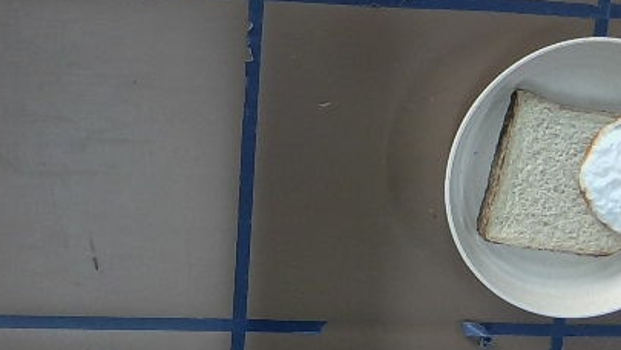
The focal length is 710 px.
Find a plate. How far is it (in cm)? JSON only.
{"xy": [618, 75], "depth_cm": 49.2}
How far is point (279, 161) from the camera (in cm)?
49.7
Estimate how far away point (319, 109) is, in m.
0.49
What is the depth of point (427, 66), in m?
0.49
